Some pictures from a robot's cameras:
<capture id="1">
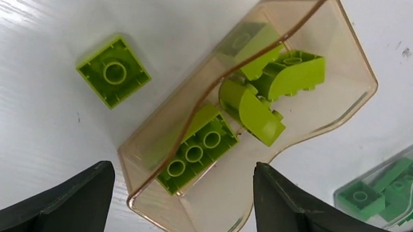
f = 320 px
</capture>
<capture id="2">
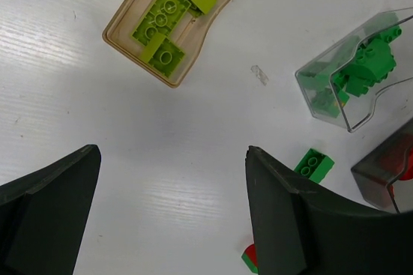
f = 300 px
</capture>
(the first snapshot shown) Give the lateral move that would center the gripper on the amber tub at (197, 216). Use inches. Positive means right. 0.5
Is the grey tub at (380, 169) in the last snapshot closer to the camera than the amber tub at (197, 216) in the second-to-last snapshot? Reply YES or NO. NO
